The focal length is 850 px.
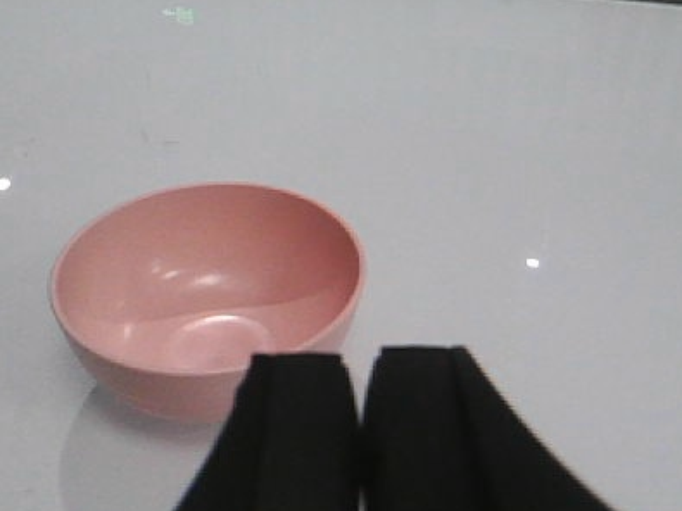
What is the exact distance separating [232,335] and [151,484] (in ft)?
0.27

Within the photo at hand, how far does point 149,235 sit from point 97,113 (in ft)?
0.76

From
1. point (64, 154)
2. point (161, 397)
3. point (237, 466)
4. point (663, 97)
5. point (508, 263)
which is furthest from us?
point (663, 97)

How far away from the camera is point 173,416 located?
35.2 cm

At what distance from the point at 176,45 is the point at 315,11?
143 mm

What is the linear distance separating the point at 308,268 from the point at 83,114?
0.27 m

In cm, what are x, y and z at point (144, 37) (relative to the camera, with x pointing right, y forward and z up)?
(-16.9, 71.7, 18.7)

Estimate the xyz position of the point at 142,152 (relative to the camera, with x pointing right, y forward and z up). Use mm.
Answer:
(-132, 560, 68)

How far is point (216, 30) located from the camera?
736 mm

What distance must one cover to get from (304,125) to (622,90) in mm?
255

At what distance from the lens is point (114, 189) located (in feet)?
1.72

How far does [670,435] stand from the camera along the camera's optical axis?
379mm

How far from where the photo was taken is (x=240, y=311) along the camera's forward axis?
1.368 ft

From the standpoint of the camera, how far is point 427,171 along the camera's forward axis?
0.55 meters

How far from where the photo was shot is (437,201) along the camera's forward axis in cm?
52.4

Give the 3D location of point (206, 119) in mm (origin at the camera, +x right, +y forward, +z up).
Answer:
(-96, 601, 97)

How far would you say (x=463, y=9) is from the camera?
31.12 inches

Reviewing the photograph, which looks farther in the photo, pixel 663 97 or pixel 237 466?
pixel 663 97

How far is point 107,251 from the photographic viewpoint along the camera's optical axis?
1.295ft

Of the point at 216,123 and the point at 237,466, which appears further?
the point at 216,123

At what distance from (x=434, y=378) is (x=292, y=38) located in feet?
2.11

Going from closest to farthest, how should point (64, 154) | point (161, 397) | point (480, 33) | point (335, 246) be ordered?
point (161, 397), point (335, 246), point (64, 154), point (480, 33)

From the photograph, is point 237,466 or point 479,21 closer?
point 237,466
